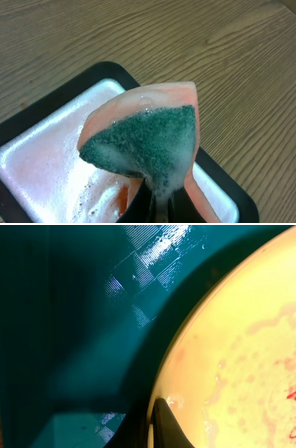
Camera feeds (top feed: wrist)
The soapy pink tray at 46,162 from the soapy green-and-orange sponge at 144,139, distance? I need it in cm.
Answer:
Measured point to point, the soapy pink tray at 46,162 and the soapy green-and-orange sponge at 144,139 are 20.1 centimeters apart.
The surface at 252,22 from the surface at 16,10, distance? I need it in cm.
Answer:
Measured point to point, the surface at 252,22 and the surface at 16,10 are 43.4 centimeters apart.
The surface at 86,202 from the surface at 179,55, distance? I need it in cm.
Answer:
Measured point to point, the surface at 86,202 and the surface at 179,55 are 25.7 centimeters apart.
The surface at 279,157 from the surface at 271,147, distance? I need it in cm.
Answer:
Measured point to point, the surface at 279,157 and the surface at 271,147 are 1.8 centimeters apart.
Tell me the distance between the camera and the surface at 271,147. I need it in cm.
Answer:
The surface at 271,147 appears at a camera distance of 29.9 centimeters.
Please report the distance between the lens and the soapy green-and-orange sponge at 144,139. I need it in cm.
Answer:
The range from the camera to the soapy green-and-orange sponge at 144,139 is 8.0 centimeters.
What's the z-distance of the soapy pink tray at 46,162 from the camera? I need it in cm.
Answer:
Relative to the camera, the soapy pink tray at 46,162 sits at a depth of 23.8 centimeters.
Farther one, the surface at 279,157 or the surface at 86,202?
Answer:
Given the surface at 279,157 and the surface at 86,202, the farther one from the lens is the surface at 279,157.
